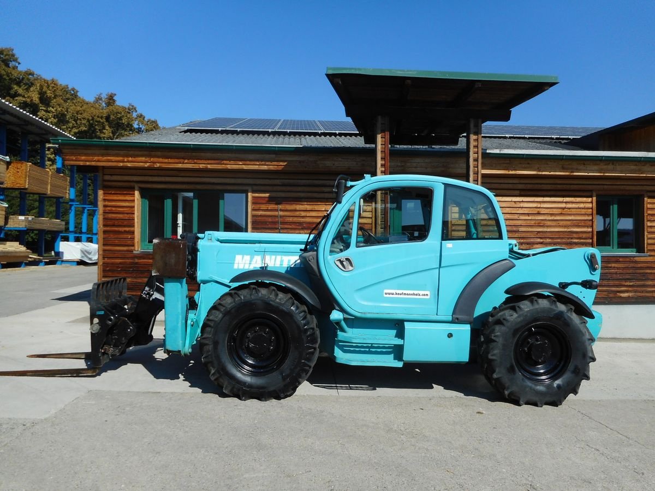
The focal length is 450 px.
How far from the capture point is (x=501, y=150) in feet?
30.4

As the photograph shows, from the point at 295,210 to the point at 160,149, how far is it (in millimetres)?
2974

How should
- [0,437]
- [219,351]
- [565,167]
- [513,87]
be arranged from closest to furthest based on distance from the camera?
[0,437] < [219,351] < [513,87] < [565,167]

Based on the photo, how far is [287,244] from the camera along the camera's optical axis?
227 inches

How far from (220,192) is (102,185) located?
2414 millimetres

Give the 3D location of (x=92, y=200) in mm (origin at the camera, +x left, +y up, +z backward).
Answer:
(20956, 4016, -40219)

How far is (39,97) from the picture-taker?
33969 mm

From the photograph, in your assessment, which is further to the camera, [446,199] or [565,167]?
[565,167]

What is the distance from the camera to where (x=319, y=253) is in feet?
15.8

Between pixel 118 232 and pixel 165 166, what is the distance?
176 cm

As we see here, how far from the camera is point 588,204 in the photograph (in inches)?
387

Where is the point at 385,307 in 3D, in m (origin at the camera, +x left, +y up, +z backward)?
(-0.62, -0.66, -4.83)

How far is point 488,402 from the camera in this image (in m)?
4.86

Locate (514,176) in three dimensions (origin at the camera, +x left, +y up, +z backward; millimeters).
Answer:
(-3959, 1458, -9523)

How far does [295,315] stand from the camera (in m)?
4.71

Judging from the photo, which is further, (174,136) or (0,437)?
(174,136)

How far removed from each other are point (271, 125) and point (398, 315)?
32.3ft

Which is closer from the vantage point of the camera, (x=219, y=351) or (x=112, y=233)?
(x=219, y=351)

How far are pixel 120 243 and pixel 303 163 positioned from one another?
420 cm

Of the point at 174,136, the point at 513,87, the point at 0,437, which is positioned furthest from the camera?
the point at 174,136

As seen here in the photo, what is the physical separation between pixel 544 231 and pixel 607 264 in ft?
4.98

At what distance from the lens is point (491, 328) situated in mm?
4699

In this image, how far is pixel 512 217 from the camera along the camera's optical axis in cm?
969
